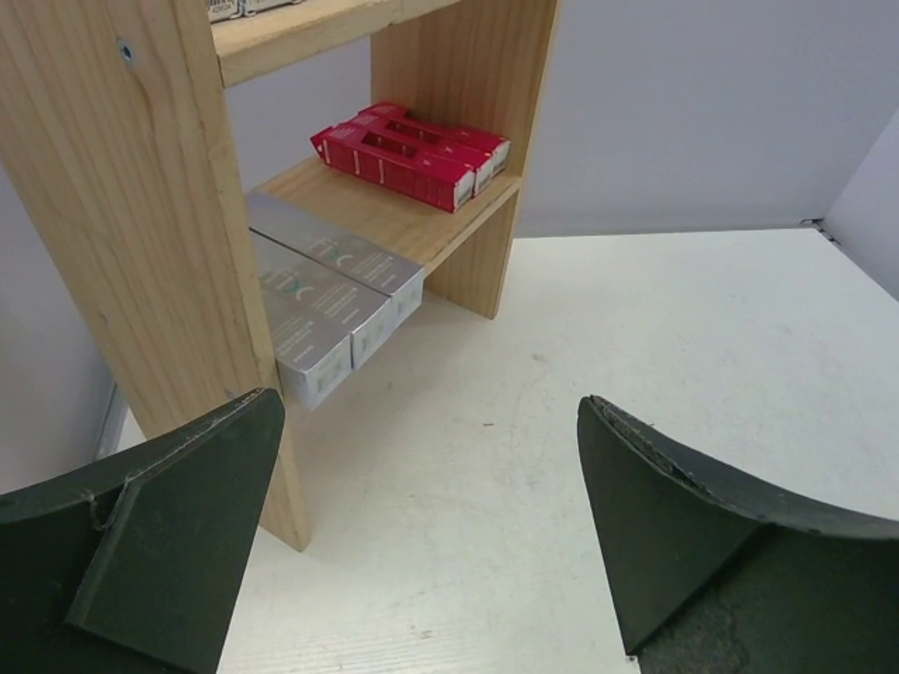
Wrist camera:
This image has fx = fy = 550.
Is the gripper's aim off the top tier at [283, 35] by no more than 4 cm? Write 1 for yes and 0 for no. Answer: 0
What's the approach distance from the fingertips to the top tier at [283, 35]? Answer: approx. 17 cm
